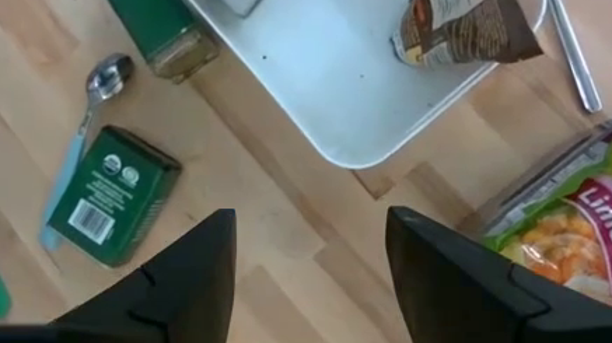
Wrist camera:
> Identify whether the packet seen at [595, 221] is left or right of the gripper in the image.
right
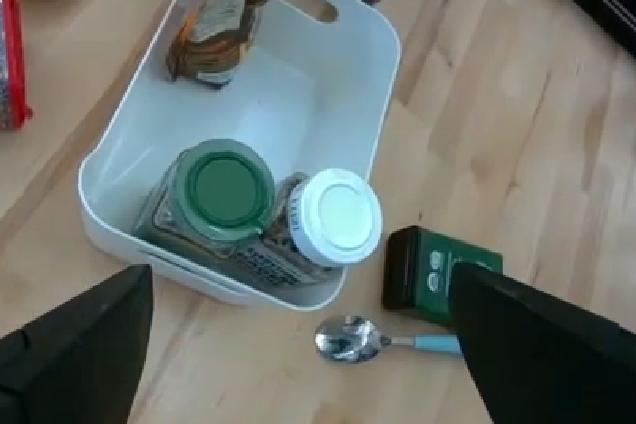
> Identify whether the brown crinkled food packet seen at [219, 21] is left or right of the gripper in the image.
left
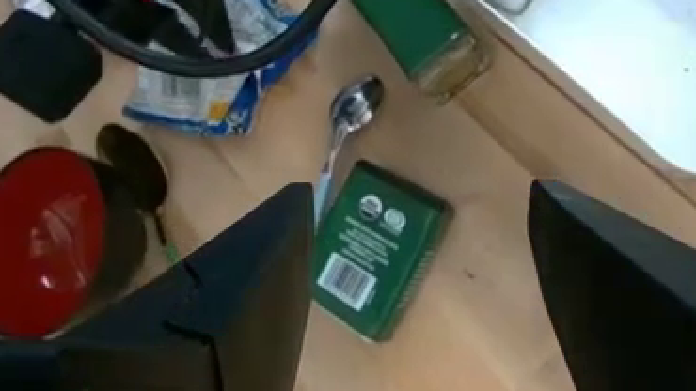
> Identify whether the green spice tin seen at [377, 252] is left or right of the gripper in the image.
left
